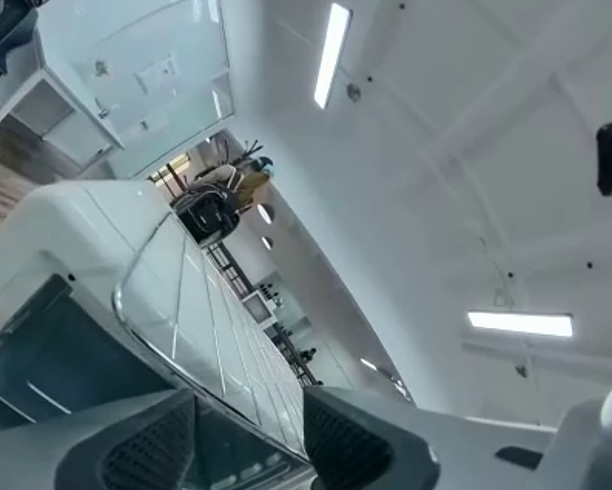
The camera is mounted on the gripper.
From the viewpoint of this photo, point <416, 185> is 3.27 m away.
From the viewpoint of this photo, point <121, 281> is 0.07 m away.
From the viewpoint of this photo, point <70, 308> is 0.20 m away.
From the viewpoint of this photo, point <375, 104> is 3.03 m away.
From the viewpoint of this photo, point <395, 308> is 3.60 m away.
